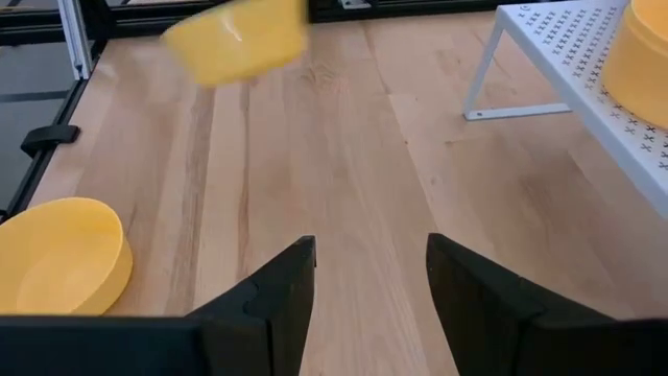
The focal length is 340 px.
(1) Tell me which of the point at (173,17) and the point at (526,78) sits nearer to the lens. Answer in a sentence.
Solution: In the depth comparison of the point at (173,17) and the point at (526,78), the closer one is the point at (526,78).
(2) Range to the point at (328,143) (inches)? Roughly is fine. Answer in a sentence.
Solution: In this image, the depth of the point at (328,143) is roughly 16 inches.
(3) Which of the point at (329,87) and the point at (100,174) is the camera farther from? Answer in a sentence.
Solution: As for the point at (329,87) and the point at (100,174), the farther away is the point at (329,87).
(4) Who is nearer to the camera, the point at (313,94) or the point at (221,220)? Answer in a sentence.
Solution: Comparing the point at (313,94) with the point at (221,220), the nearer to the camera is the point at (221,220).
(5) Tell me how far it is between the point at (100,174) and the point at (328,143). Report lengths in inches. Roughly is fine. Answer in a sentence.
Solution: The point at (100,174) and the point at (328,143) are 10 inches apart.
